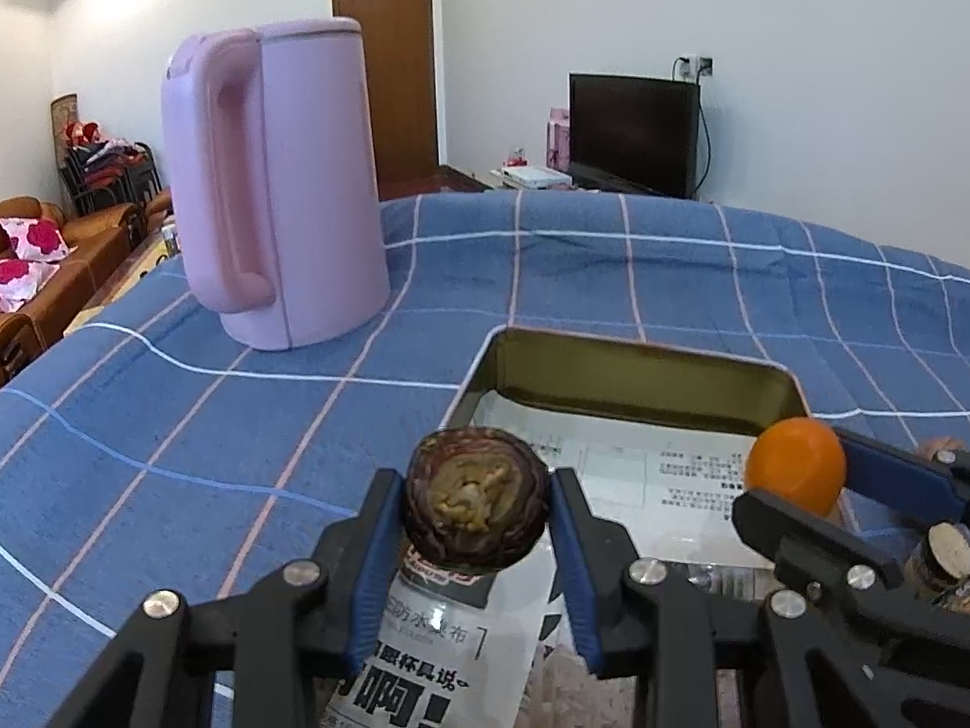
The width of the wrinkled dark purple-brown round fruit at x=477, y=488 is three centimetres.
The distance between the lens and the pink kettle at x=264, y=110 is twenty-three centimetres.
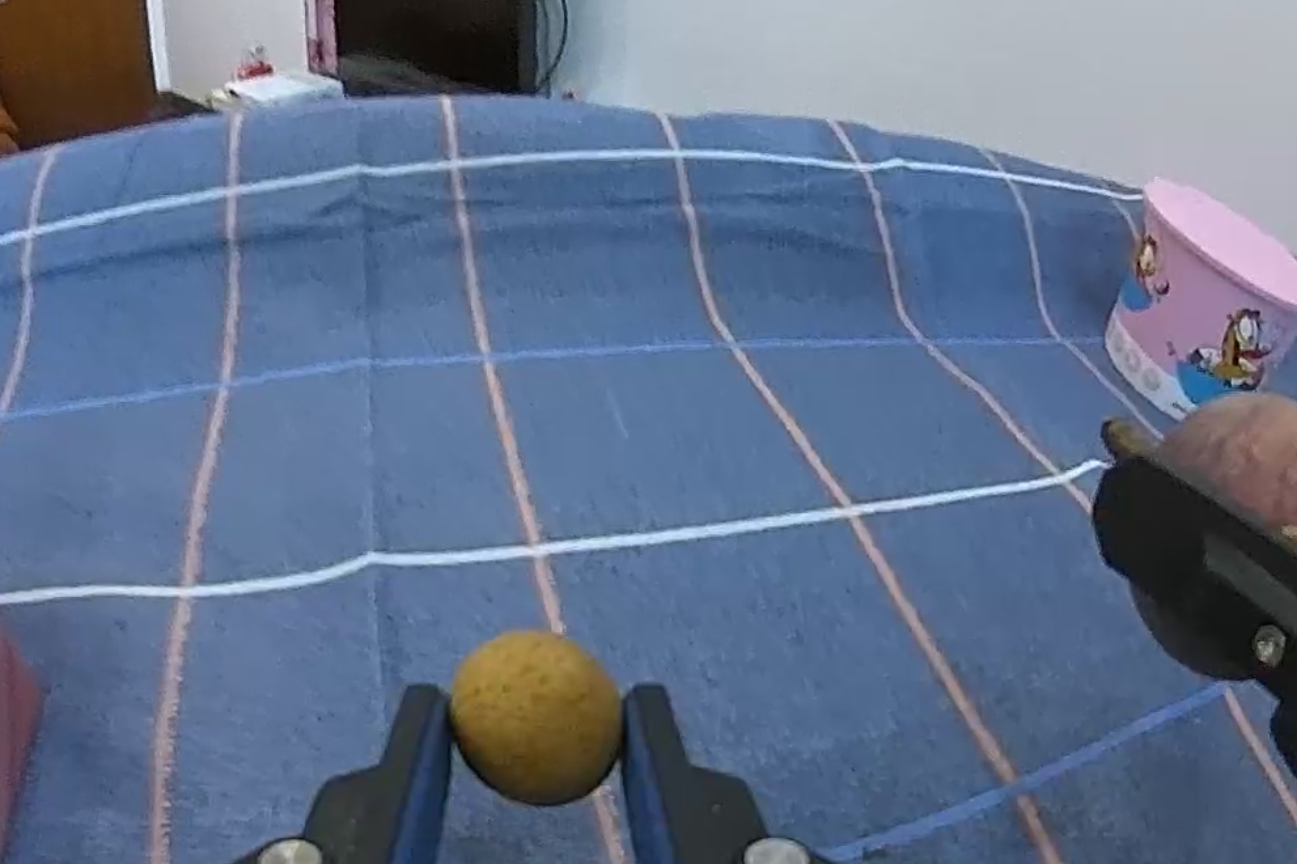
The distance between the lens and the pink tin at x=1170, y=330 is twenty-six centimetres.
